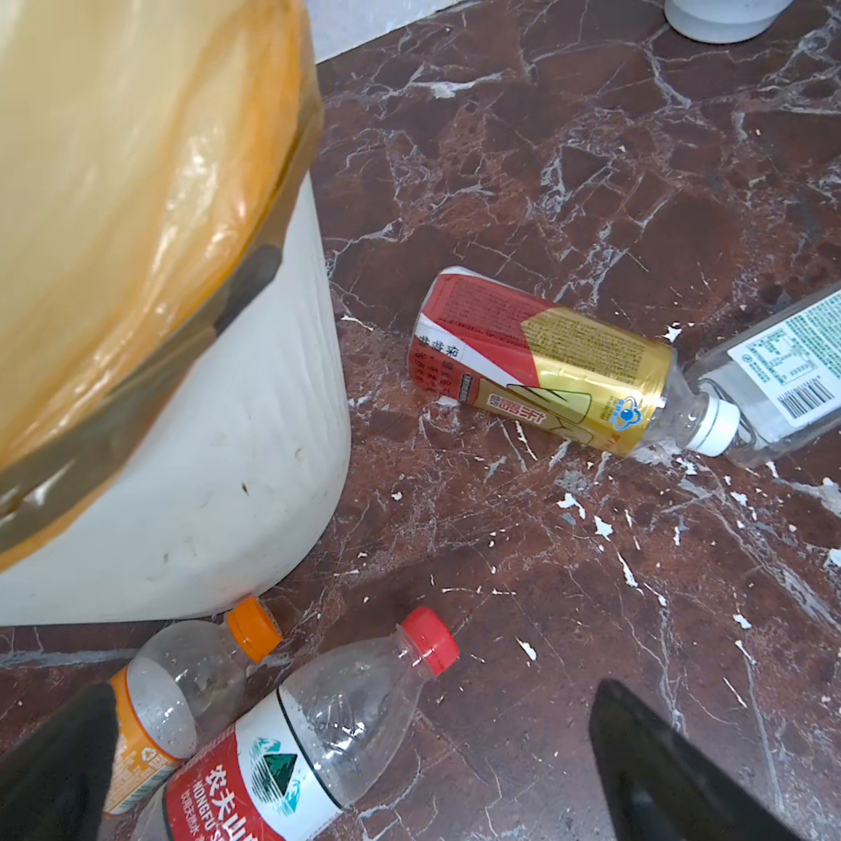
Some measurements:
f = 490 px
(1) At which pixel can you see the red-capped Nongfu Spring bottle, and how far away, in mm?
Solution: <298, 746>, 227 millimetres
(2) How much lateral travel brings the tool tip in line with the red-and-gold labelled bottle near <540, 362>?
Solution: Maybe 110 millimetres right.
(3) left/right distance from the fingertips to the orange-capped bottle near <186, 680>
Solution: Estimate: 85 millimetres left.
(4) tool tip to the green-labelled bottle near <834, 354>, in tool frame
Solution: To get to the green-labelled bottle near <834, 354>: 280 millimetres right, 1 millimetre up and 204 millimetres forward.
